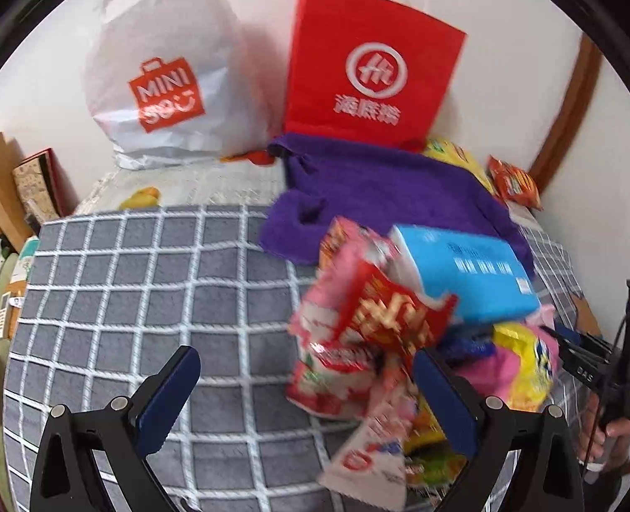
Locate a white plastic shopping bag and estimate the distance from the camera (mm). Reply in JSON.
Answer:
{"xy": [162, 78], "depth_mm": 207}

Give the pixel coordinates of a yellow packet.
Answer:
(524, 360)

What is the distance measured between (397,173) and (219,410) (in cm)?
38.0

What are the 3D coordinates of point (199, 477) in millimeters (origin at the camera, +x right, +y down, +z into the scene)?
(-68, 130, 97)

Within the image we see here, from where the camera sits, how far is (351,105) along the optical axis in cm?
32.0

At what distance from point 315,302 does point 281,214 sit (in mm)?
82

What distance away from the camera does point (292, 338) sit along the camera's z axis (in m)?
0.178

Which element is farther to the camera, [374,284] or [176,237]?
[176,237]

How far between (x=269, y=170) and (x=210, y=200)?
9.8 cm

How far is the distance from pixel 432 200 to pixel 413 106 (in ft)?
0.485

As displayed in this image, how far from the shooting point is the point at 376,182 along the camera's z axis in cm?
34.1

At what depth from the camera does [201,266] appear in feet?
0.660

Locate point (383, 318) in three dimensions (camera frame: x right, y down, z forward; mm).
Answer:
(41, 36, 145)

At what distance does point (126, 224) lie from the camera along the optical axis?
0.204m

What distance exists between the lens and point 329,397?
0.470ft

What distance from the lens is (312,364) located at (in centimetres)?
15.0

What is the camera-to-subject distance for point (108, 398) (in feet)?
0.372

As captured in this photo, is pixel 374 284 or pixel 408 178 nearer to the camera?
pixel 374 284

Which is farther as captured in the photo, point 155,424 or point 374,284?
point 374,284
